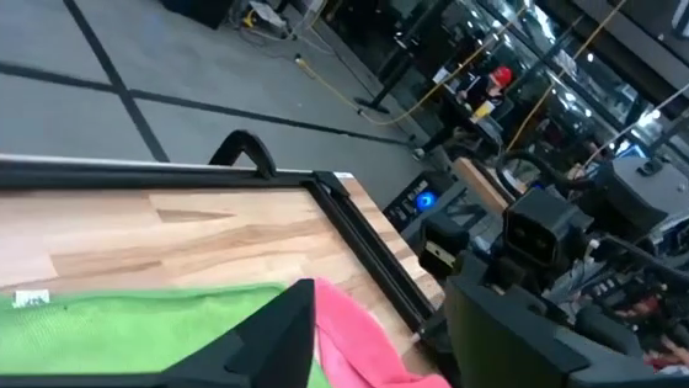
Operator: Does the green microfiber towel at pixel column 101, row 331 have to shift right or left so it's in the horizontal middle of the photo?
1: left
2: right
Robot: 2
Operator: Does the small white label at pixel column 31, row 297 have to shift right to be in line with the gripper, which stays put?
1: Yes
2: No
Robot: 1
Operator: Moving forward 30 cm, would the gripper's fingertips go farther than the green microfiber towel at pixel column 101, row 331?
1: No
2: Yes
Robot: 2
